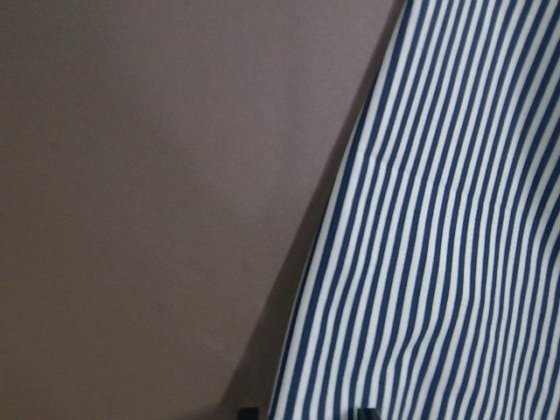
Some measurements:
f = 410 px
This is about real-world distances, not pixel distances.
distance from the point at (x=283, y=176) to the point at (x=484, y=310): 0.110 metres
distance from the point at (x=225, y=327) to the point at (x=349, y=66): 0.117 metres
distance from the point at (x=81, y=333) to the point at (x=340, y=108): 0.131 metres
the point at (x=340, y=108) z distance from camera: 0.168 metres
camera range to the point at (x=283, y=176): 0.164 metres
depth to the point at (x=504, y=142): 0.188 metres
